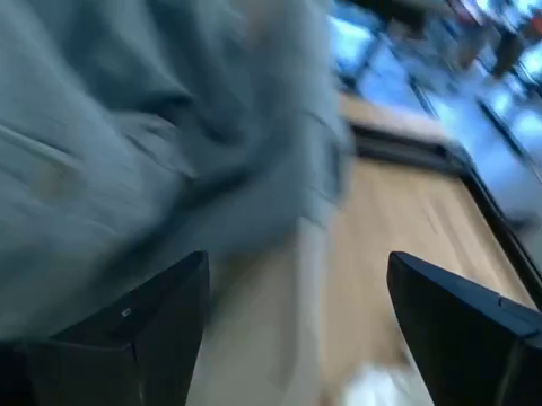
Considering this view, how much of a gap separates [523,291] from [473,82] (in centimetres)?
341.6

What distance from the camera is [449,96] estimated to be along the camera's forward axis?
3098 mm

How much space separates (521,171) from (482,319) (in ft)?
10.141

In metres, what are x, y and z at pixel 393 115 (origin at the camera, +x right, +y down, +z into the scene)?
(0.235, -0.168, 0.701)

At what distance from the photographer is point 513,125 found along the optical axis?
3096 millimetres

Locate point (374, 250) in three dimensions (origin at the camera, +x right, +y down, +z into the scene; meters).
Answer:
(0.129, 0.060, 0.458)

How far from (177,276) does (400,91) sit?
3097mm

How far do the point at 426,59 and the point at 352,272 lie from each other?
3.454 meters

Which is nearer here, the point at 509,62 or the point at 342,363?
the point at 342,363

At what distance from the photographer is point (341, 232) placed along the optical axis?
1.517ft

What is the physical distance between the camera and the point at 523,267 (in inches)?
19.71

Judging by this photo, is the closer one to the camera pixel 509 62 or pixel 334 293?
pixel 334 293

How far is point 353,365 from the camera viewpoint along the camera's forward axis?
34.7cm

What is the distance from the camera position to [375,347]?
367mm

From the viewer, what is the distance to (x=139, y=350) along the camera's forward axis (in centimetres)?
6.1

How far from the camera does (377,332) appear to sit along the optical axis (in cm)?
37.9

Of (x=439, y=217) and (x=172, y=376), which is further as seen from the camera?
(x=439, y=217)
